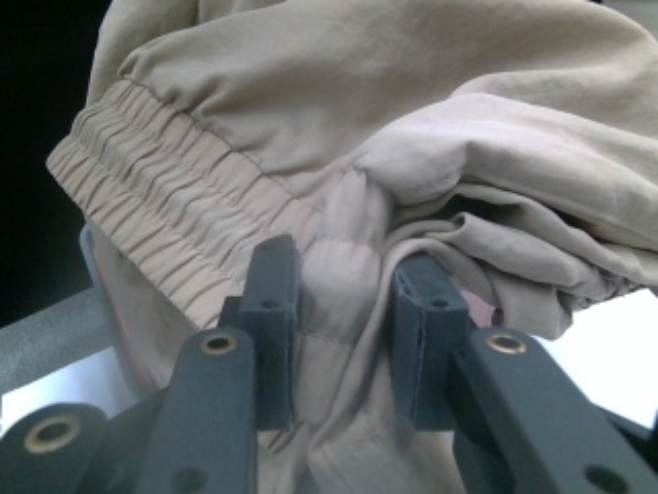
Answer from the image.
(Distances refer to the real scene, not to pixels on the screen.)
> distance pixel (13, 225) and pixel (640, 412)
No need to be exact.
About 124cm.
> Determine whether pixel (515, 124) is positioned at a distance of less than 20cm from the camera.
Yep.
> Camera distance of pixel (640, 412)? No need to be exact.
About 25cm.
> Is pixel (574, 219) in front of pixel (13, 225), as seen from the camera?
Yep.
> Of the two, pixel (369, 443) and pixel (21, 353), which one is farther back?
Pixel (21, 353).
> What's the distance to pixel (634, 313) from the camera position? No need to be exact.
About 31cm.
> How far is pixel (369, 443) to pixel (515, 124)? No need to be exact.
About 7cm.
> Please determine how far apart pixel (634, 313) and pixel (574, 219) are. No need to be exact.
About 26cm.
